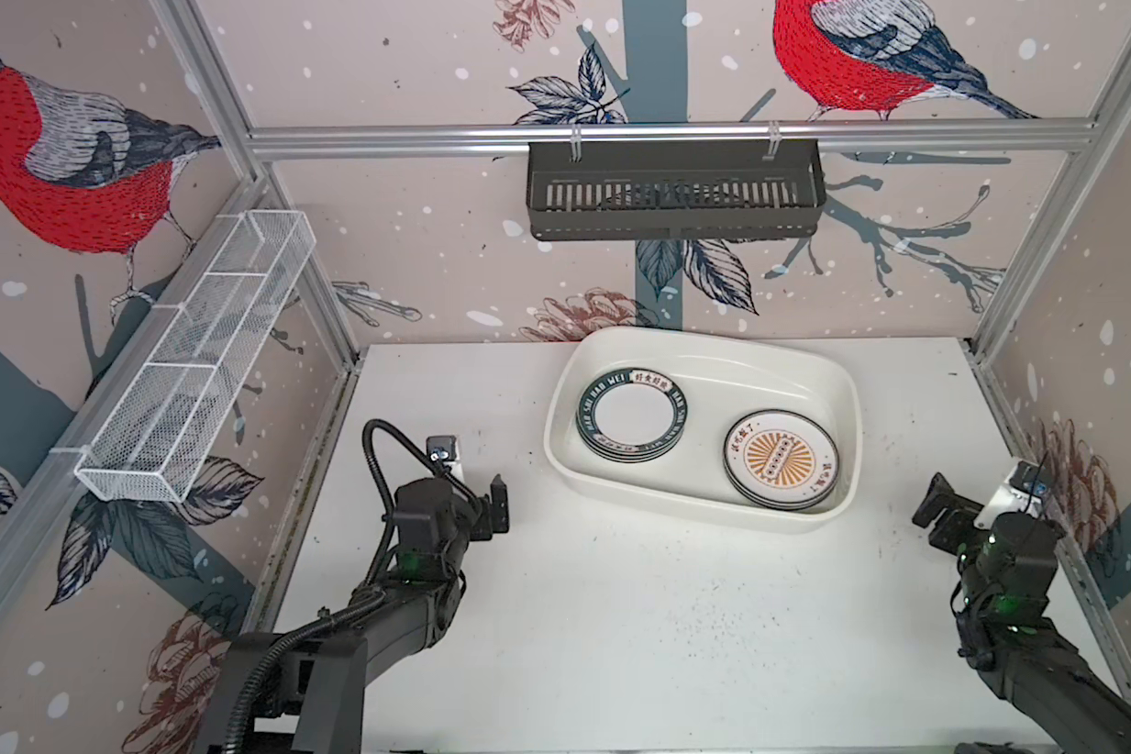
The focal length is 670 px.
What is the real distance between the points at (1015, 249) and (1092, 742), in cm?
84.4
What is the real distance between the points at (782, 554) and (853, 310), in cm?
50.6
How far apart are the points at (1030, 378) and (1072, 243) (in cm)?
22.8
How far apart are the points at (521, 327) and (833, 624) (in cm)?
73.8
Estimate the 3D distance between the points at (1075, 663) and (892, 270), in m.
0.74
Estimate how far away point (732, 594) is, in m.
0.93
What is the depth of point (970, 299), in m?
1.21
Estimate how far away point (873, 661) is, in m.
0.88
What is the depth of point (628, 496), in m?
0.94
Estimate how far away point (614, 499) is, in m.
0.94
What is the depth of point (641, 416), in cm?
110.4
